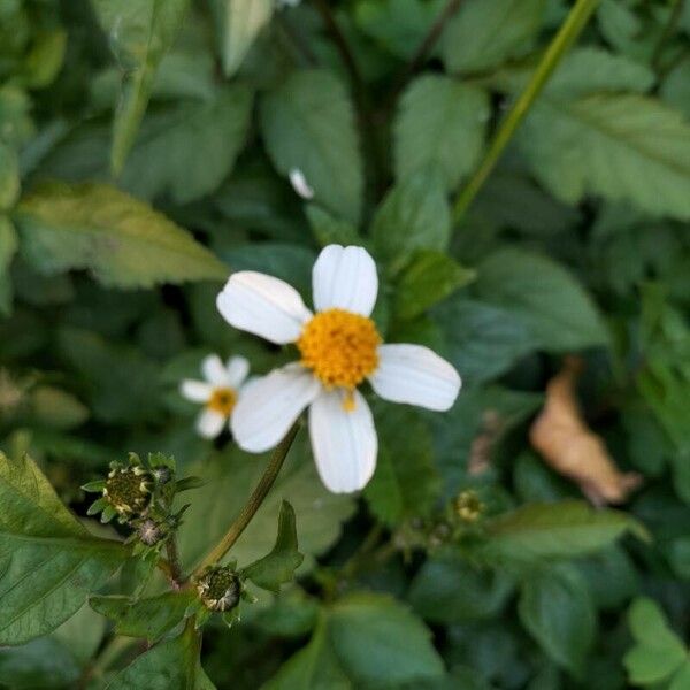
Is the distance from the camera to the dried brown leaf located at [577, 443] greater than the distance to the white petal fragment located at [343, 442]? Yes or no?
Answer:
Yes.
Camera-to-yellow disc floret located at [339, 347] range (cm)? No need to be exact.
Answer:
17
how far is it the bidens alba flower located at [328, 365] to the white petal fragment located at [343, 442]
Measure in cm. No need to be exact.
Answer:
1
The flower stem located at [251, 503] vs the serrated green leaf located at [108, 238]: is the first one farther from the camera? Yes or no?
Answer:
No.
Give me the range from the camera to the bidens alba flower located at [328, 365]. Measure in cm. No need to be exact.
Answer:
17
